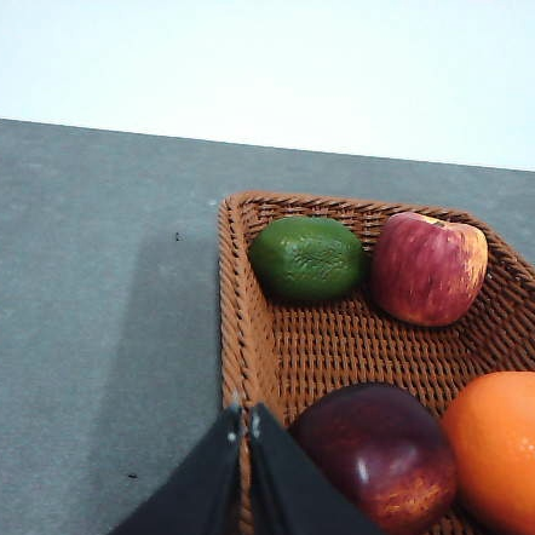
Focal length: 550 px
[request] Is the red apple at (430, 260) too wide to be grasped by fingers that can open only to 0.03 m?
1) Yes 2) No
[reply] 1) Yes
[request] If the red apple at (430, 260) stays put, does the orange at (534, 436) need a nudge closer to the camera or farther from the camera to meet it?
1) closer 2) farther
[reply] 2) farther
[request] Vertically in the image, from the red apple at (430, 260) to the orange at (534, 436): up or down?
1) down 2) up
[reply] 1) down
[request] Camera stays still; the red apple at (430, 260) moves. Right or left to be horizontally centred?
1) right 2) left
[reply] 2) left
